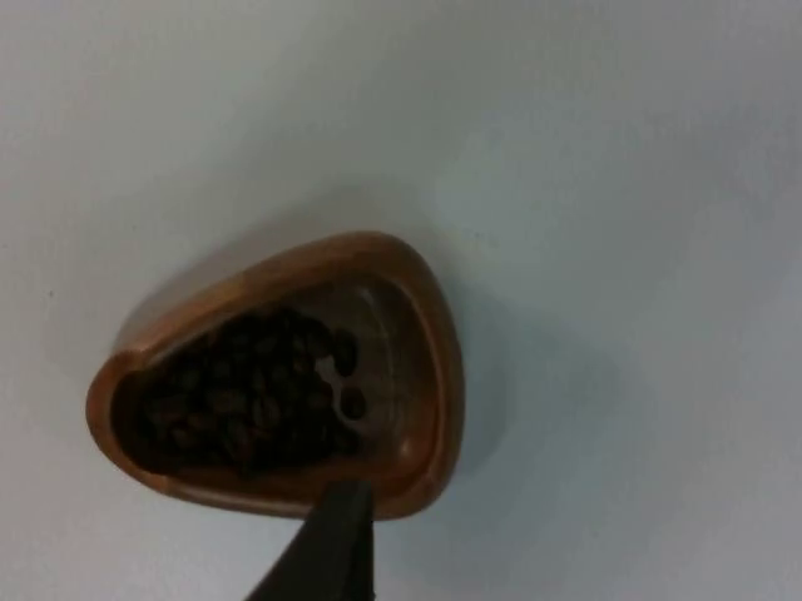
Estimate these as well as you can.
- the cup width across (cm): 9.3
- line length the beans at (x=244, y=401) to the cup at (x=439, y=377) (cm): 5.2
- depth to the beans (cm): 20.3
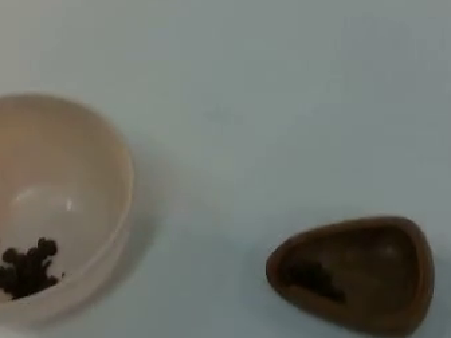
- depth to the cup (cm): 48.1
